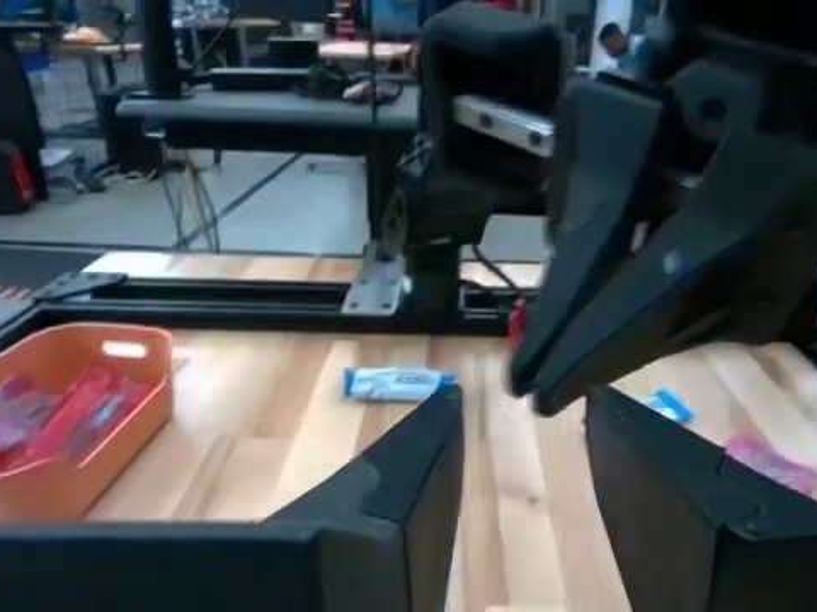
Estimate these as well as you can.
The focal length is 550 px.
Is the brown bin located at (46, 492) still farther away than 110 mm along the line the tool tip is pointing?
Answer:
yes
Lateral offset, tool tip to the brown bin located at (46, 492) (mm)? Digits only. Positive means right.
Answer:
-243
